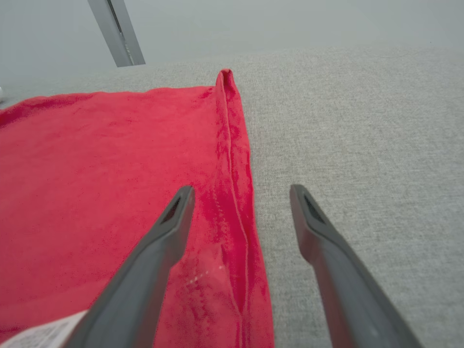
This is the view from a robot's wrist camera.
The depth of the red hem near 233,159 exceeds that of the spot at pixel 217,293 by five centimetres.
Between the spot at pixel 67,183 and the spot at pixel 103,85, the lens is nearest to the spot at pixel 67,183.
distance from the red hem near 233,159 to the spot at pixel 103,85 is roughly twenty centimetres
Between the spot at pixel 7,248 and the spot at pixel 268,312, the one closer to the camera is the spot at pixel 268,312.
Measured from the camera, the closer of the spot at pixel 241,70 and the spot at pixel 7,43 is the spot at pixel 241,70.
The straight-line distance between the spot at pixel 7,43 and the spot at pixel 268,312 is eighty-five centimetres.
